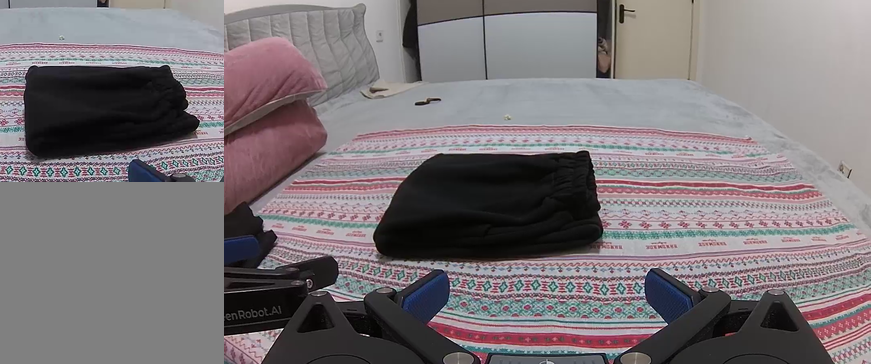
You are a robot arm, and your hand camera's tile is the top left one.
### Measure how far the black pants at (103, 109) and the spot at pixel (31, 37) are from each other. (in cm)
53.2 cm.

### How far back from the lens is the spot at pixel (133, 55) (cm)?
67.2 cm.

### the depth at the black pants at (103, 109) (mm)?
345 mm.

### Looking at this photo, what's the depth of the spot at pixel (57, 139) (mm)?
297 mm.

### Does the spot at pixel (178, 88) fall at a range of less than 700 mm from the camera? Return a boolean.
True

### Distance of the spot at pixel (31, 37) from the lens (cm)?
76.3 cm.

